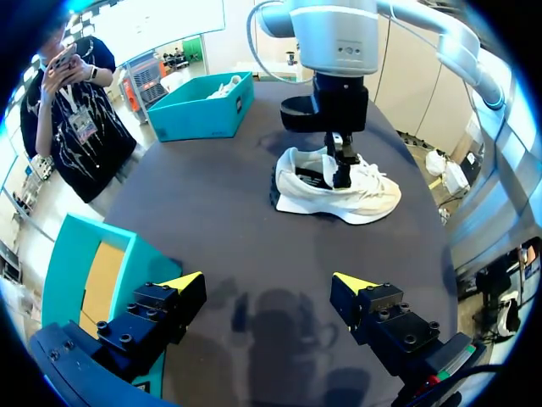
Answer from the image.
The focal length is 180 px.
Q: What's the depth to the shoe at <339, 193> in m? Tell me briefly.
A: The shoe at <339, 193> has a depth from the camera of 0.295 m.
Q: the depth at the spot at <320, 352> in m? Tell me briefly.
A: From the lens, the spot at <320, 352> is about 0.207 m away.
Q: I want to know how far the spot at <227, 314> is from the spot at <337, 154>. (in m) Tell me briefly.
A: Going straight from the spot at <227, 314> to the spot at <337, 154> covers 0.292 m.
